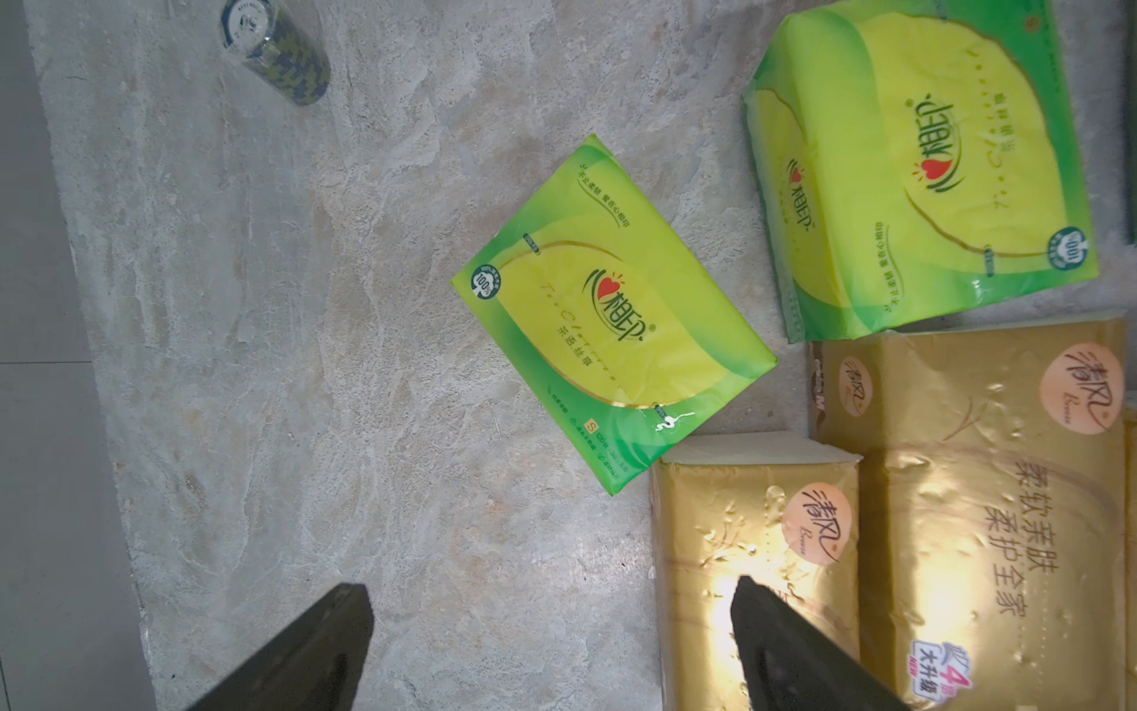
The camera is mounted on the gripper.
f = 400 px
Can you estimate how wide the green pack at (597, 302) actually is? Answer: 124 mm.
